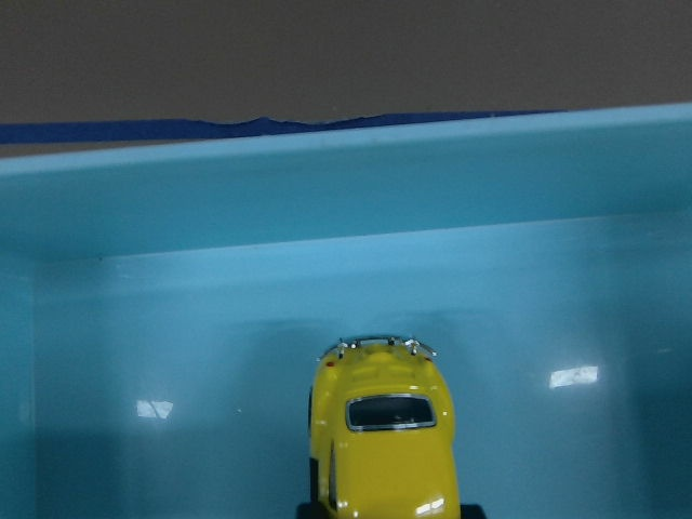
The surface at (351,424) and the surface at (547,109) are 0.181 m apart.
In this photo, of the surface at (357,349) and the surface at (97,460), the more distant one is the surface at (97,460).
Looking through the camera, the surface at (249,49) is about 0.242 m away.
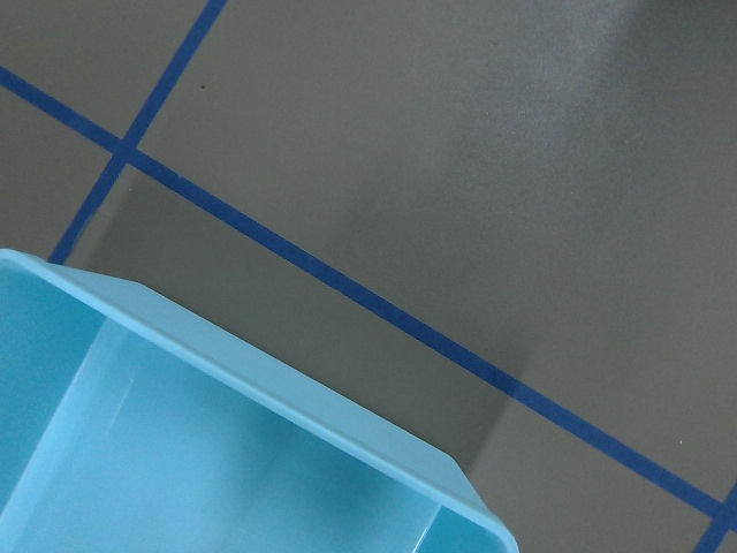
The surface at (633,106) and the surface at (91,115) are 0.321 m apart.
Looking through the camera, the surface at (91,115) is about 0.323 m away.
